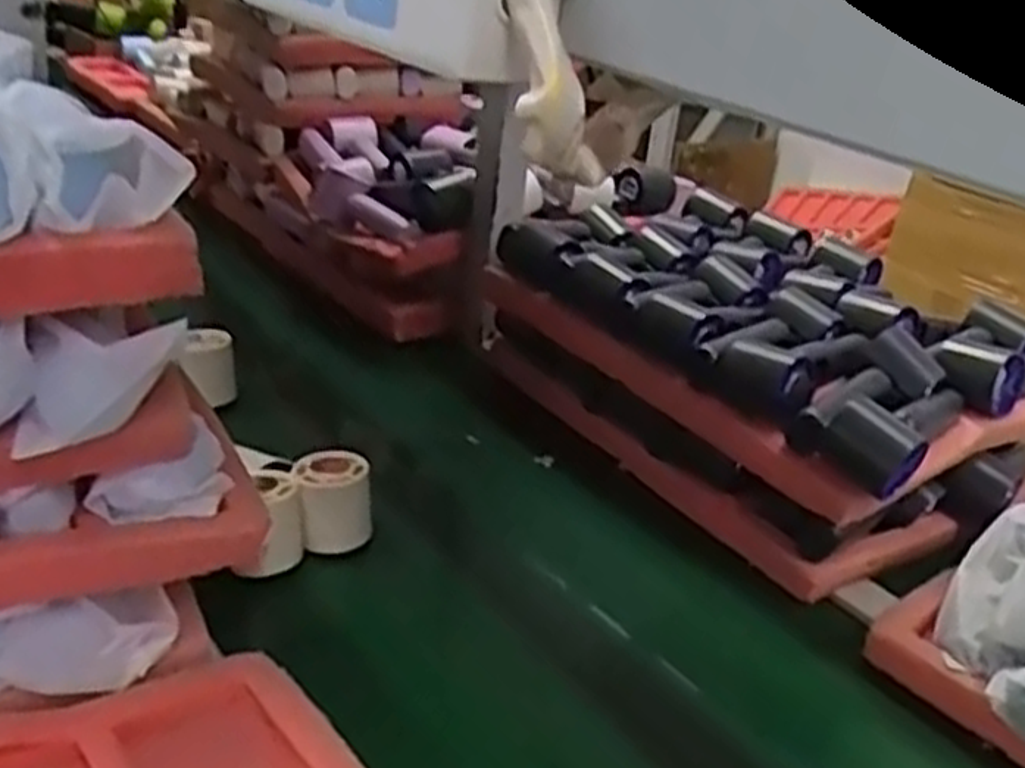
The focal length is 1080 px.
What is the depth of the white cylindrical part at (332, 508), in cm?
78.3
